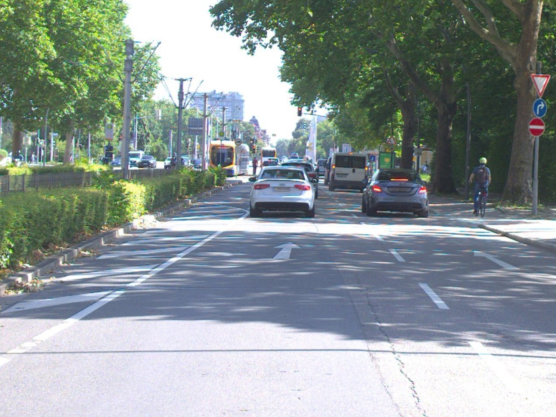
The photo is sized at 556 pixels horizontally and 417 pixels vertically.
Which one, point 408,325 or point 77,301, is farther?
point 77,301

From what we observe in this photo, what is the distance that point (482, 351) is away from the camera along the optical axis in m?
13.5

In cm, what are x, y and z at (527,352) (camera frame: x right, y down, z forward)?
(227, 130, 1374)

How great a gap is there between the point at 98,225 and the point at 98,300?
31.1 feet

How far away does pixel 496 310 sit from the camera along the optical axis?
1770 centimetres

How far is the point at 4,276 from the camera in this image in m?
18.4

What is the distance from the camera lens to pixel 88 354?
12.7 metres

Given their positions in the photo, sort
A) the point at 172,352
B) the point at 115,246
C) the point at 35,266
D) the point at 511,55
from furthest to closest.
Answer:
the point at 511,55, the point at 115,246, the point at 35,266, the point at 172,352

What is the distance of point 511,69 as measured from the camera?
5922 centimetres

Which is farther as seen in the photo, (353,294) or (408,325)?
(353,294)

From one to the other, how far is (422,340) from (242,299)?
4.08 meters

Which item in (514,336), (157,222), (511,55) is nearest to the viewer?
(514,336)

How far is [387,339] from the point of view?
553 inches

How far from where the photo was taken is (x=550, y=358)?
44.0ft

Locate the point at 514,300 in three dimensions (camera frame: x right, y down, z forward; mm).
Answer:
(3010, 1160, 19241)

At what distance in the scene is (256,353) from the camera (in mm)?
12702

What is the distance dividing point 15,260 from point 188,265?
16.5ft

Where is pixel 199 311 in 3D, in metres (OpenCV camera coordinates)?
(-0.85, 1.10, 16.42)

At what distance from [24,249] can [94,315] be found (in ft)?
11.9

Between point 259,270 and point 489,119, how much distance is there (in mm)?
55202

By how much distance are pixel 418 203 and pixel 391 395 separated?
109 feet

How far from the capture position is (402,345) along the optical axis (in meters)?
13.6
